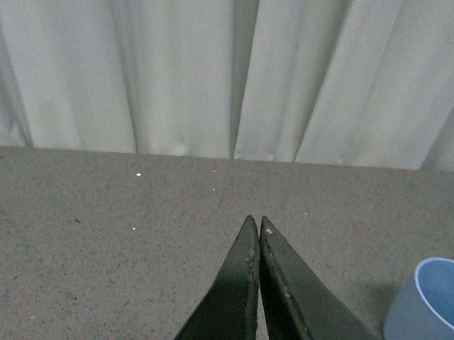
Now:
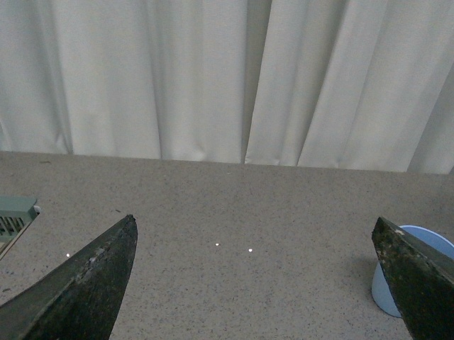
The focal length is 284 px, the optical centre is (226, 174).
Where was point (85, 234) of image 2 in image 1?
[32, 254]
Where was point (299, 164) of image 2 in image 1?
[297, 160]
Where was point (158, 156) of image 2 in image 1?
[133, 150]
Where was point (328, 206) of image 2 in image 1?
[330, 214]
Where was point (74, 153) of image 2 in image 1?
[34, 146]
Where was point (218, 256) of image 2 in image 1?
[195, 283]
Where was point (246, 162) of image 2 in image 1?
[235, 157]
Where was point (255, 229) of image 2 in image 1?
hidden
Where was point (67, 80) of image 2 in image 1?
[13, 58]
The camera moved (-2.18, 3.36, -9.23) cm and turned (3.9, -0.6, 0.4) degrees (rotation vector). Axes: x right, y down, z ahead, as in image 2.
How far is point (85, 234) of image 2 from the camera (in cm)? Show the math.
Same point in image 1: (32, 254)
Lens distortion: small
With the camera's turn undone = (32, 254) rotated by (-3.9, 0.6, -0.4) degrees = (33, 276)
Disparity in x = 33 − 85 = -52 px
Pixels from centre = 33 − 226 = -193 px
Depth = (focal length × move right − pixels from centre × move ahead) ÷ disparity = (284 × (-2.18) − (-193) × (-9.23)) ÷ (-52) = (-619.12 − 1781.39) ÷ (-52) = -2400.51 ÷ (-52) = 46.2 cm
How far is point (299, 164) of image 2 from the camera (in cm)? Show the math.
Same point in image 1: (297, 160)
Lens distortion: small
With the camera's turn undone = (297, 160) rotated by (-3.9, 0.6, -0.4) degrees = (300, 179)
Disparity in y = 179 − 164 = 15 px
Pixels from centre = 179 − 174 = 5 px
Depth = (focal length × move down − pixels from centre × move ahead) ÷ disparity = (284 × 3.36 − 5 × (-9.23)) ÷ 15 = (954.24 − (-46.15)) ÷ 15 = 1000.39 ÷ 15 = 66.7 cm
